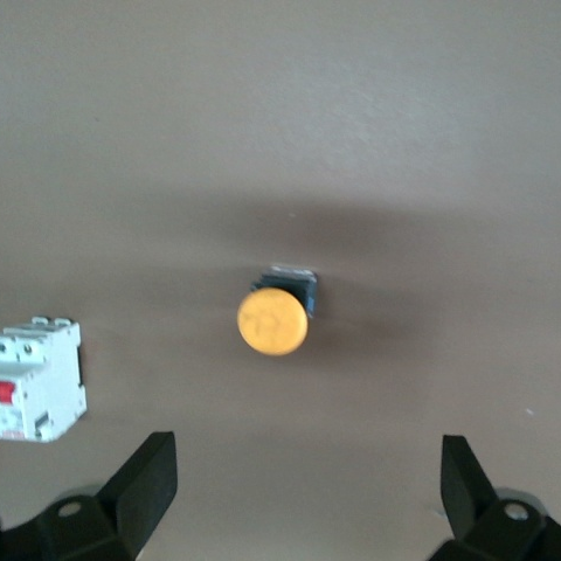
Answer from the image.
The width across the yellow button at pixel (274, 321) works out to 40 mm.
